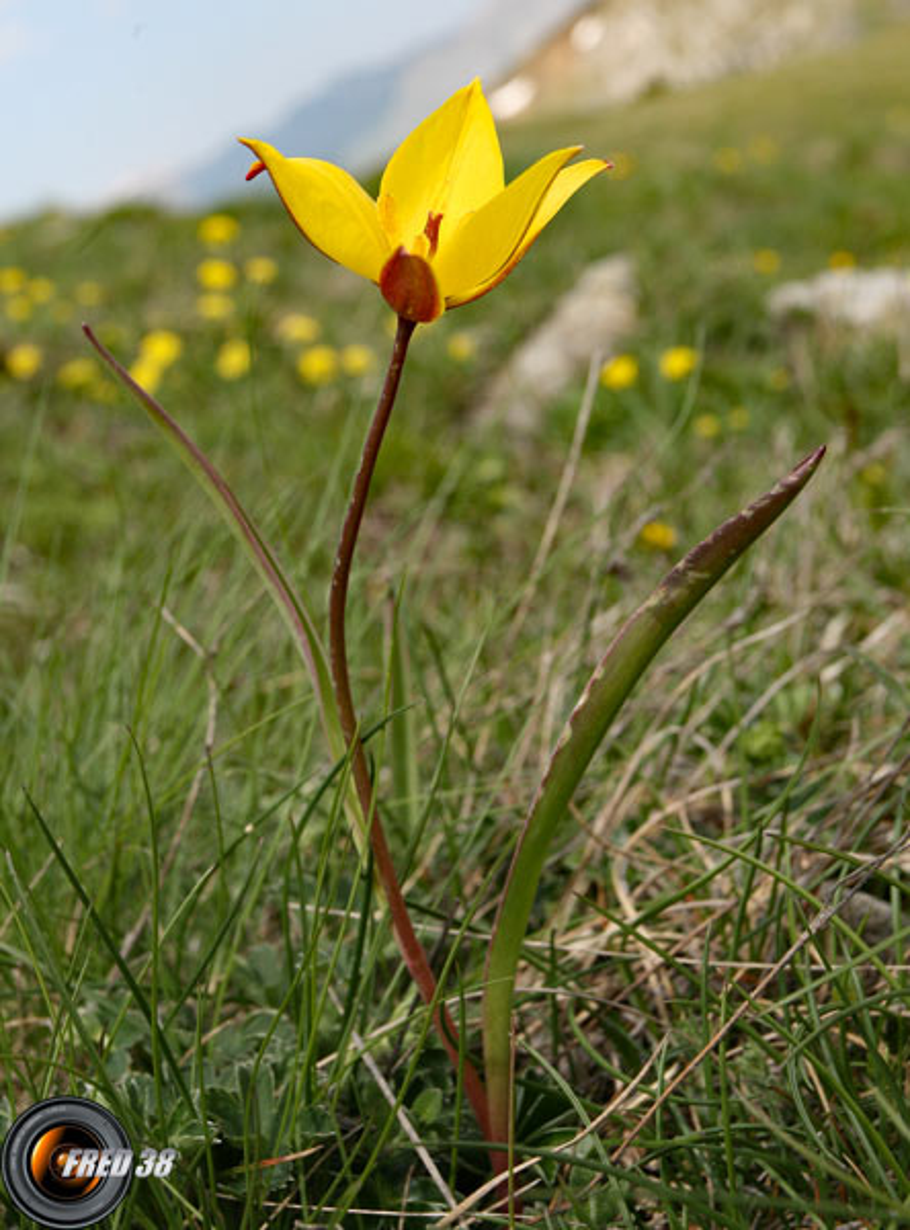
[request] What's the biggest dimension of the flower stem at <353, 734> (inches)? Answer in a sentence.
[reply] Lengthwise, the flower stem at <353, 734> comes in at around 5.9 in.
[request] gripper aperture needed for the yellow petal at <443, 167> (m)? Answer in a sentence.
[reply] In reality, the yellow petal at <443, 167> is 0.018 m wide.
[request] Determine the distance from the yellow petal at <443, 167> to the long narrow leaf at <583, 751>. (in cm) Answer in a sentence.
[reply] As the crow flies, the yellow petal at <443, 167> to the long narrow leaf at <583, 751> is 10.5 cm.
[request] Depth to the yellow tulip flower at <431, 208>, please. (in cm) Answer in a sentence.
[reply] The yellow tulip flower at <431, 208> appears at a camera distance of 28.3 cm.
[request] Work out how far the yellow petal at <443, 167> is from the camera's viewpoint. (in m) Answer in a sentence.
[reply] The z-distance from the camera to the yellow petal at <443, 167> is 0.284 m.
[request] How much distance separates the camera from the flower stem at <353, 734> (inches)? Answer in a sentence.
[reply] Looking through the camera, the flower stem at <353, 734> is about 11.4 in away.
